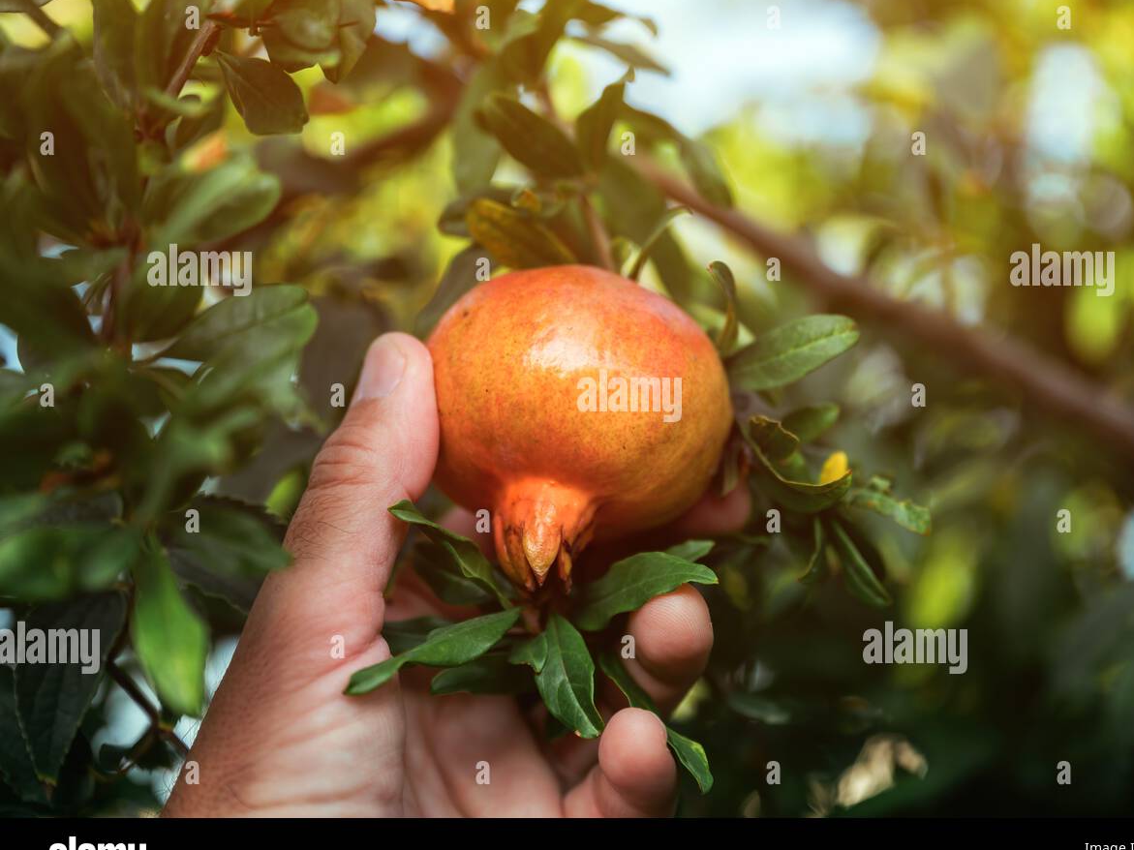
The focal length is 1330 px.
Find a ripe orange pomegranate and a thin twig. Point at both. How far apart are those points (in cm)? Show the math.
Ripe orange pomegranate: at (574, 413), depth: about 29.4 cm
Thin twig: at (967, 346), depth: about 49.6 cm
Gap in the image plane: about 14.2 cm
Depth gap = 49.6 - 29.4 = 20.2 cm
Total distance = sqrt(gap in the image plane^2 + depth gap^2) = sqrt(14.2^2 + 20.2^2) = 24.7 cm
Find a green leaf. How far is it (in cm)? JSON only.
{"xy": [64, 681], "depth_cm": 29.8}
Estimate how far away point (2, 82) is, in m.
0.295
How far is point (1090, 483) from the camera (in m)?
0.544
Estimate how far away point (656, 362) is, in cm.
29.9
